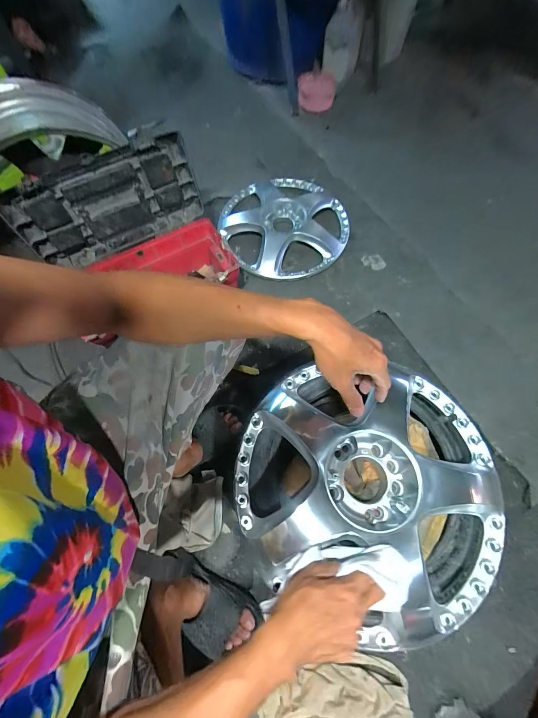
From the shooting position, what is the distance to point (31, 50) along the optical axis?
5.223 feet

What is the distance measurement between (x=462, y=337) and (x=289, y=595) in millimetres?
827

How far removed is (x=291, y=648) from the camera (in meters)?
0.315

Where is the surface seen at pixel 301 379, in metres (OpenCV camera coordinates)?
(0.065, 0.041, 0.579)

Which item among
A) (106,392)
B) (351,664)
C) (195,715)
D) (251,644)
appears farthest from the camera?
(351,664)

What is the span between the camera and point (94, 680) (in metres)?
0.322

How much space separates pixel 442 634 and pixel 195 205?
104.8cm

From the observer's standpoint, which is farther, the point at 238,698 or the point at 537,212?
the point at 537,212

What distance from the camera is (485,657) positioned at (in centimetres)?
58.1

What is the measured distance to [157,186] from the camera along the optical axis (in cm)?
74.6

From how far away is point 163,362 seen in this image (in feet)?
1.212

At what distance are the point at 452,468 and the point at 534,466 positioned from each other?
417mm

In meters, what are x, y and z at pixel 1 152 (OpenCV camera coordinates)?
(-0.625, -0.482, 0.686)

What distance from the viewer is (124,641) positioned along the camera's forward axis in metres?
0.316

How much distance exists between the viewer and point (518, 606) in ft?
2.013

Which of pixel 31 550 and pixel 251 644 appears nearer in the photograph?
pixel 31 550

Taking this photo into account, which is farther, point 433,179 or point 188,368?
point 433,179

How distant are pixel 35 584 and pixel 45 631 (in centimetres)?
4.1

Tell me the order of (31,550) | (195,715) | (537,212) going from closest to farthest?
(31,550), (195,715), (537,212)

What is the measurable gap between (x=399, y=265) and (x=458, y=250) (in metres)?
0.232

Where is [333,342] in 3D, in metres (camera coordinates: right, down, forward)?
(0.067, -0.018, 0.307)

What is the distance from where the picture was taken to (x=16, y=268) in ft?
0.786

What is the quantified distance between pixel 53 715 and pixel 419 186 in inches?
66.86
